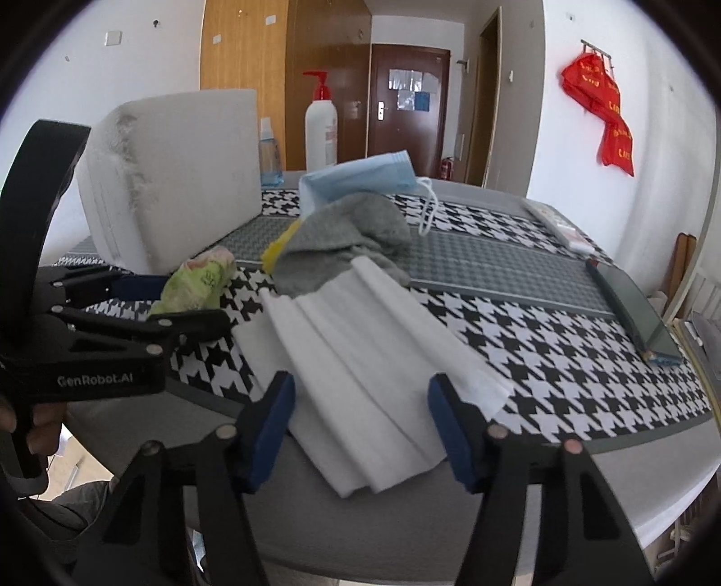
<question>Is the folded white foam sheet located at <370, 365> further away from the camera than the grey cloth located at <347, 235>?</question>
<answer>No.</answer>
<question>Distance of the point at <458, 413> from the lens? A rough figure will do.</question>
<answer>0.08 metres.</answer>
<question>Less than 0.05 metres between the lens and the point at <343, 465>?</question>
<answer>No.</answer>
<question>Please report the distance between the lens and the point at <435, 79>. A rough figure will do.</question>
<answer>2.57 metres.</answer>
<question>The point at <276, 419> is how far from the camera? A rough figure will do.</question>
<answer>0.09 metres.</answer>
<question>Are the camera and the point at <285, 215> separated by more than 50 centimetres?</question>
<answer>No.</answer>
